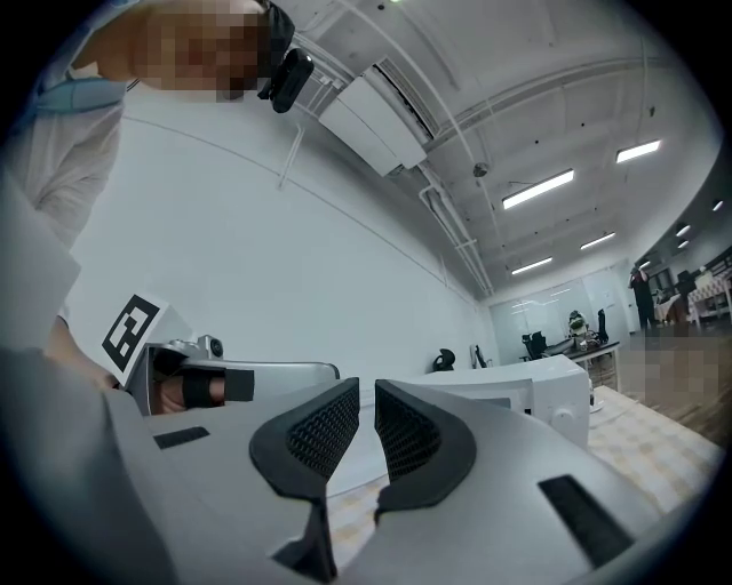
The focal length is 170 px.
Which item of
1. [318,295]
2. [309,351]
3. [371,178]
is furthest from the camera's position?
[371,178]

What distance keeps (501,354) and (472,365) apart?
8.684ft

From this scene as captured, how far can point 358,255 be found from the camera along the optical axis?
124.5 centimetres

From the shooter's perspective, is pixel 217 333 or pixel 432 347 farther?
pixel 432 347

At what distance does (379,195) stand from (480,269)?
3.104 meters

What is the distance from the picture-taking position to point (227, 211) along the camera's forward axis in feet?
2.068

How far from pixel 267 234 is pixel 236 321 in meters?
0.442

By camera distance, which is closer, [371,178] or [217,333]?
[217,333]

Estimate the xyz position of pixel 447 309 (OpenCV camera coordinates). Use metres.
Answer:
(1.184, 0.240, 2.399)

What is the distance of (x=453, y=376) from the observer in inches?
17.45

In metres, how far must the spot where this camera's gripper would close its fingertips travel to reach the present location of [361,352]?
0.933

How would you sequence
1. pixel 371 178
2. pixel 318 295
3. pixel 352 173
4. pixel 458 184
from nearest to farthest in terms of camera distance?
pixel 318 295 < pixel 352 173 < pixel 371 178 < pixel 458 184

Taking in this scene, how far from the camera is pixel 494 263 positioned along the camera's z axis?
14.801ft

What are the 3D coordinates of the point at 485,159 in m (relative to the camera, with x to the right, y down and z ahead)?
(1.844, -2.080, 1.980)

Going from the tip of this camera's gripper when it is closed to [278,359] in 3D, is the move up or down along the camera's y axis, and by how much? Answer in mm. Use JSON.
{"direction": "down", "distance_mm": 221}

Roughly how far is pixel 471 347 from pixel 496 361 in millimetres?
2546

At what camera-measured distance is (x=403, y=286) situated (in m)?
1.597

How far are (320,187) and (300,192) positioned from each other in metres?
0.233

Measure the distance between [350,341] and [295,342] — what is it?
326 mm

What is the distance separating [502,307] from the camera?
4.640m

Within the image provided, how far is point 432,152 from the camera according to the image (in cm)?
198.7

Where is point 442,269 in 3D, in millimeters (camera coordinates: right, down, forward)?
(1282, -405, 2810)

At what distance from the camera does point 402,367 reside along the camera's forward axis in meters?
1.223

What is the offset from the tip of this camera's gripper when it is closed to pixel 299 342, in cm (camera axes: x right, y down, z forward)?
(-29.7, 16.9, 62.7)

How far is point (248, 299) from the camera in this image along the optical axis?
625mm

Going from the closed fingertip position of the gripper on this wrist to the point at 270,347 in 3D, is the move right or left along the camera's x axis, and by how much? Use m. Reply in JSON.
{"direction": "left", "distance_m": 0.384}

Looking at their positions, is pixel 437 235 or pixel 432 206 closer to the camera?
pixel 432 206
